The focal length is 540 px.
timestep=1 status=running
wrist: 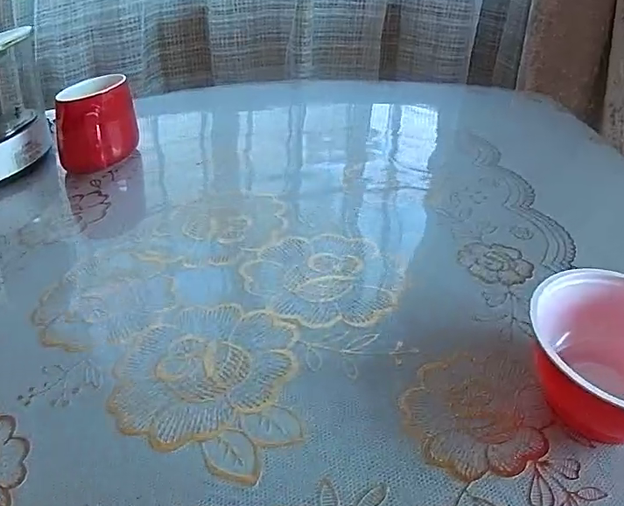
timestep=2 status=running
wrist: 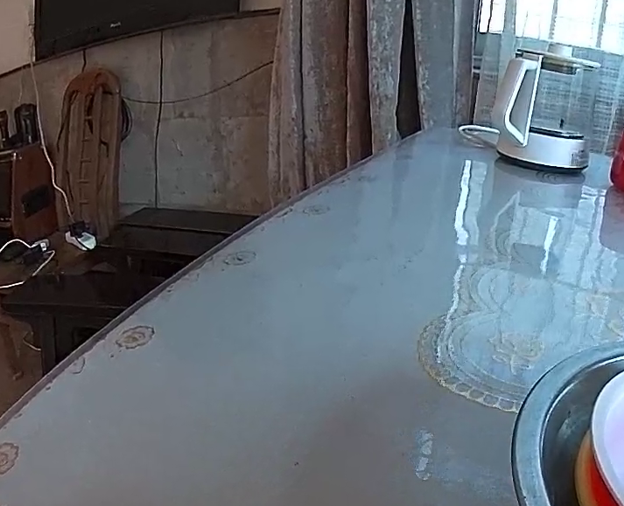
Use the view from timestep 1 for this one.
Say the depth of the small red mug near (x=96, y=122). 50.9 centimetres
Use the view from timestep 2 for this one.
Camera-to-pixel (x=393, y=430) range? 23.9 centimetres
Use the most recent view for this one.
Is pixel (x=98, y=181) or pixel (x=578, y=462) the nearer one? pixel (x=578, y=462)
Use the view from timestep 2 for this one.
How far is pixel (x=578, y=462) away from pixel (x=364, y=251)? 29.6 centimetres
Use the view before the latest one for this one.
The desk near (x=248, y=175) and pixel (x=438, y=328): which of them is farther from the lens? the desk near (x=248, y=175)
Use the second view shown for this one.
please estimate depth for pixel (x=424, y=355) 29.4 centimetres
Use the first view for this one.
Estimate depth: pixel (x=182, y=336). 32.8 centimetres
